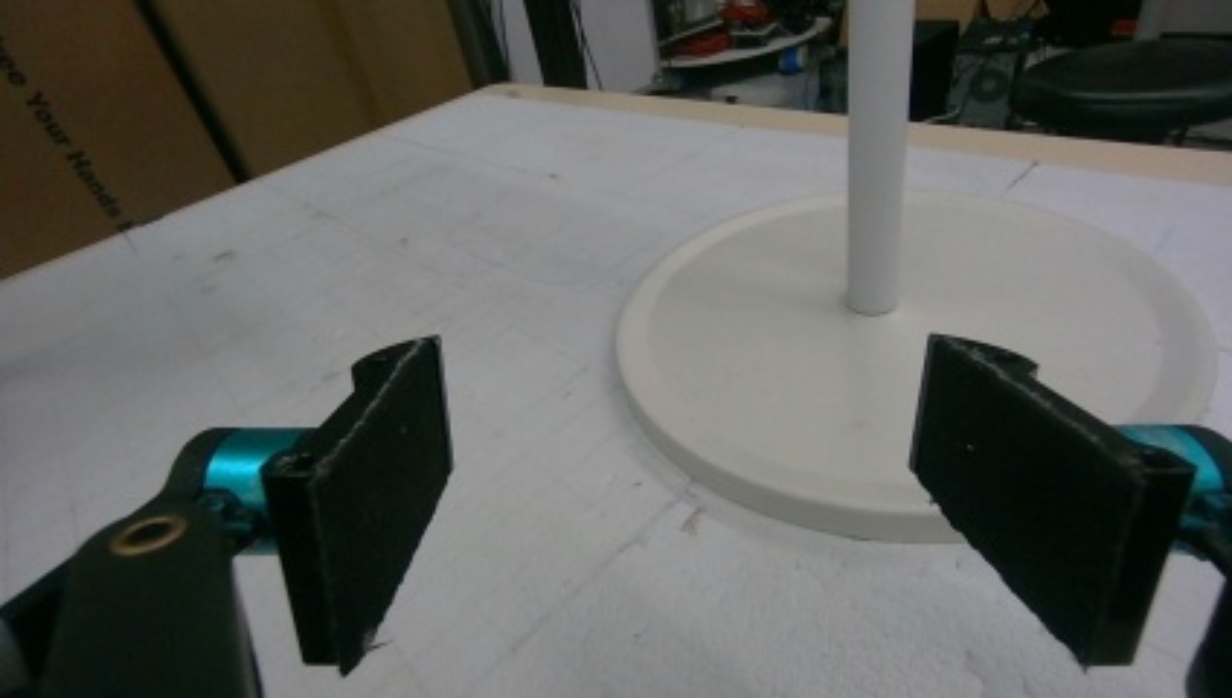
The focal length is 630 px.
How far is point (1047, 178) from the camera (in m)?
0.320
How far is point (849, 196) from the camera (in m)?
0.226
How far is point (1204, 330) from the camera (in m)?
0.204
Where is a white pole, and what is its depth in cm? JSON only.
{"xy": [867, 143], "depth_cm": 20.9}
